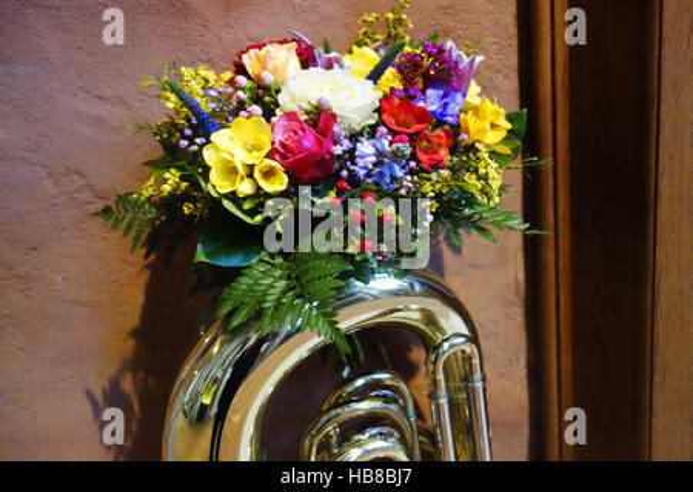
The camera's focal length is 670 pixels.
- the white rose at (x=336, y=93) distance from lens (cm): 62.2
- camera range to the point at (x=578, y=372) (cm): 88.9
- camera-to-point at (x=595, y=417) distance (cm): 88.9
